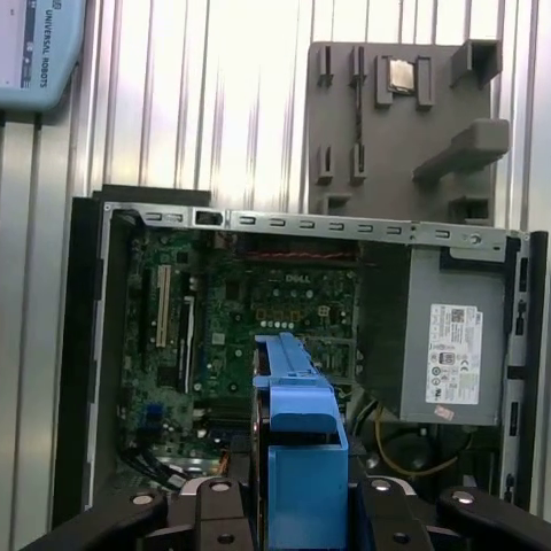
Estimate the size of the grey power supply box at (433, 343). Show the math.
Physical size: about 13.7 cm
Edge pixels: (429, 421), (438, 248)
Apparent size = sqrt((438 - 429)^2 + (421 - 248)^2) = 173 px
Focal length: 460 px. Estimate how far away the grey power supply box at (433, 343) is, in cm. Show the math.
Distance = focal length * physical size / apparent size = 460 * 13.7 / 173 = 36.4 cm
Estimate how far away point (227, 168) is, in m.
0.51
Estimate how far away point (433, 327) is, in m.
0.36
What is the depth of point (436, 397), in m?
0.36
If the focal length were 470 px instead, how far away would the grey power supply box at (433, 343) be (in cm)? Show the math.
Distance = focal length * physical size / apparent size = 470 * 13.7 / 173 = 37.2 cm
